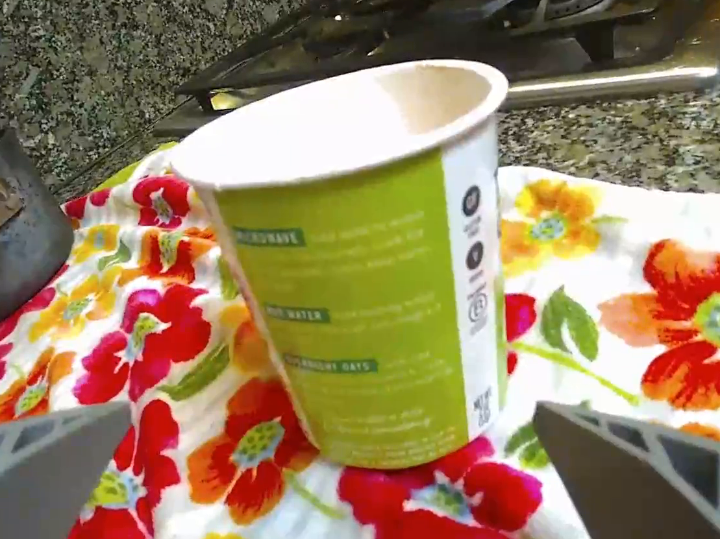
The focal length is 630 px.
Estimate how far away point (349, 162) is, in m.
0.126
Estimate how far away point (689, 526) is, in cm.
7.0
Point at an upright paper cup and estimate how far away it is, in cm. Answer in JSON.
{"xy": [362, 279], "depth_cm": 14.0}
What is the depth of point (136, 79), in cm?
68.2
